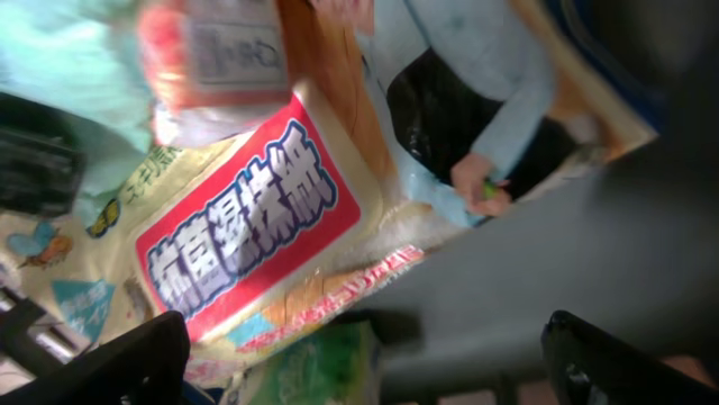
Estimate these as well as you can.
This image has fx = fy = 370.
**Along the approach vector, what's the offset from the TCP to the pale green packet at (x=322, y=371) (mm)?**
About 40 mm

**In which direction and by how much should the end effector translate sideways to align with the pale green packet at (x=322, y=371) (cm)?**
Left: 1.6 cm

